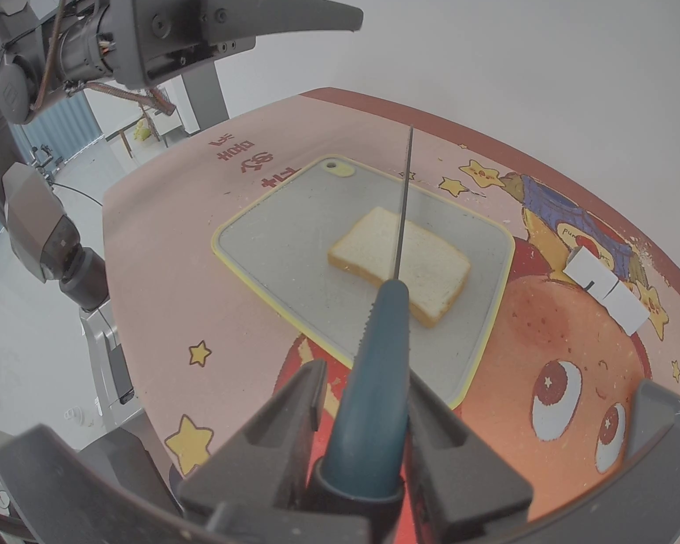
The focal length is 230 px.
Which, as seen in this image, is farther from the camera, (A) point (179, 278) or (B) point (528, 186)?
(B) point (528, 186)

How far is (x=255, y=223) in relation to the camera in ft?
0.735

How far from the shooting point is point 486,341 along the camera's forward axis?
14.7cm

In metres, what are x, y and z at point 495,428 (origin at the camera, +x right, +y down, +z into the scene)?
(0.102, 0.110, 0.118)

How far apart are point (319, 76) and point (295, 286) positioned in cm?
64.5

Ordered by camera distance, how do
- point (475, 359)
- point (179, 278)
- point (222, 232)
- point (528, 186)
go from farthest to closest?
point (528, 186) > point (222, 232) > point (179, 278) > point (475, 359)

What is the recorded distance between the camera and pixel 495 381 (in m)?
0.136

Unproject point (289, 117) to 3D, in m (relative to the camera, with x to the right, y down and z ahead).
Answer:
(-0.107, -0.305, 0.389)

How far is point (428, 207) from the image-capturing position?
0.226 metres

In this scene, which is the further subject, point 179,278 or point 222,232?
point 222,232

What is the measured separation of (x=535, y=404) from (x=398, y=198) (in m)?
0.227

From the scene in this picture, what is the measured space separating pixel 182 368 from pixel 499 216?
1.118ft

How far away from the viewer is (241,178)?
0.277 m

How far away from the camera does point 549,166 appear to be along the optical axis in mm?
282

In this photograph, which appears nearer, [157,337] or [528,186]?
[157,337]

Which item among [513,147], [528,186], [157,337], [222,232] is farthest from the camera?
[513,147]

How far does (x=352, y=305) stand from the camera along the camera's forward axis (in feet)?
0.564

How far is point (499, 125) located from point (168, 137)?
335.5 cm

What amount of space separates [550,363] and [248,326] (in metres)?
0.242

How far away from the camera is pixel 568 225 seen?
0.685 feet

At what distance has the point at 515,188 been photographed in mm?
249

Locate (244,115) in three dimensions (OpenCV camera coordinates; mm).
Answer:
(-220, -341, 419)

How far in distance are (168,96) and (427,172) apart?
3187mm
